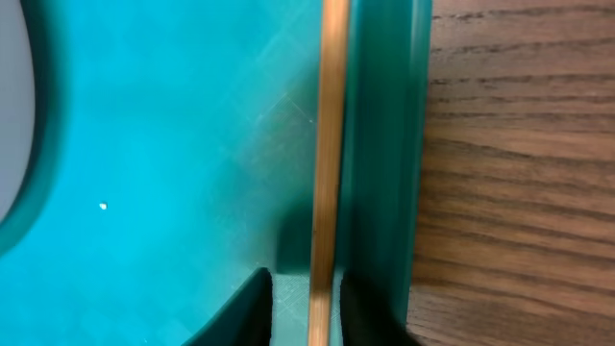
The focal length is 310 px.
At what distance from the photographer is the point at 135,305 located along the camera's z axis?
0.394 ft

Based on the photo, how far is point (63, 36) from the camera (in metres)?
0.098

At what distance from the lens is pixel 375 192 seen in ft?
0.295

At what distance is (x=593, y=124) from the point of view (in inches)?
3.18

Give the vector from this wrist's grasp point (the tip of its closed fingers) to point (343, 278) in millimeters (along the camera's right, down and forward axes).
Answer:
(11, -4, -6)

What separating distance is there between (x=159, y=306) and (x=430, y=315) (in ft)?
0.320

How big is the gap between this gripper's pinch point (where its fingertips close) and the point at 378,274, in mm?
23

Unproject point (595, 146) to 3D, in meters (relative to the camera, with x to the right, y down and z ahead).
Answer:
(0.077, -0.007, 0.082)

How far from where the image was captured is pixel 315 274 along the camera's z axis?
0.323 feet

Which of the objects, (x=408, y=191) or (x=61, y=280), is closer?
(x=408, y=191)

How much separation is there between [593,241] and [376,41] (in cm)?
8.2

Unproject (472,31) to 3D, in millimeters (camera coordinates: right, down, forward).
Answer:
(44, -37, 82)

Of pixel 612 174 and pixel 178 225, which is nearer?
pixel 612 174

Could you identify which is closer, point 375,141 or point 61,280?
point 375,141

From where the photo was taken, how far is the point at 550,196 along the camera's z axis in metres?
0.086

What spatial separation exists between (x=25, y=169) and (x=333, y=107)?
0.108 metres

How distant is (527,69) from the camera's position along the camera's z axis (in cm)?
8.1

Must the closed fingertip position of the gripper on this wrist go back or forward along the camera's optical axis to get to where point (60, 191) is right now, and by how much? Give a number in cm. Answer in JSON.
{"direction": "forward", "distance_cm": 1.8}

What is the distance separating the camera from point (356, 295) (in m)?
0.075

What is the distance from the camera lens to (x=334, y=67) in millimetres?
85

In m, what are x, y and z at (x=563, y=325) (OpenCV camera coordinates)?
(0.078, 0.046, 0.093)

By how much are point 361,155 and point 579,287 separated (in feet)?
0.244

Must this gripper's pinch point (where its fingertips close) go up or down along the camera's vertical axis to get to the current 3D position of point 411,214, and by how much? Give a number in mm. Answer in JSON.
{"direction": "up", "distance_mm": 23}

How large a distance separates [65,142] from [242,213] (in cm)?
6.8

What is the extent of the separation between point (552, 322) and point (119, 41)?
0.158 m
